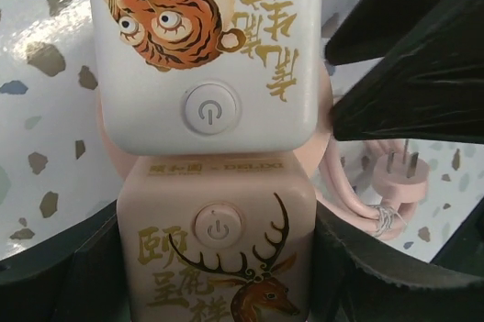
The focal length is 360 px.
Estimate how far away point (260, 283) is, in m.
0.10
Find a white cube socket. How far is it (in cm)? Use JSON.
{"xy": [207, 6], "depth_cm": 8.2}
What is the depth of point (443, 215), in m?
0.33
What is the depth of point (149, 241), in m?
0.10
